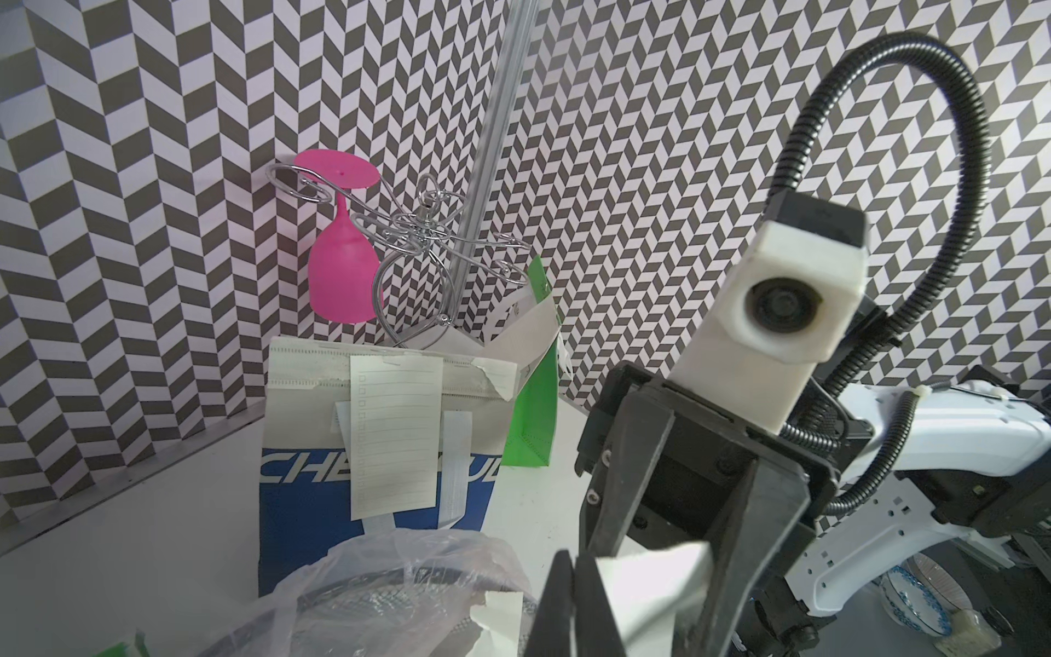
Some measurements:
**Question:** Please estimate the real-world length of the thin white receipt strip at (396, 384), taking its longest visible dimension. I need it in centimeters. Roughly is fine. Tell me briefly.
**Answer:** That's around 13 centimetres.

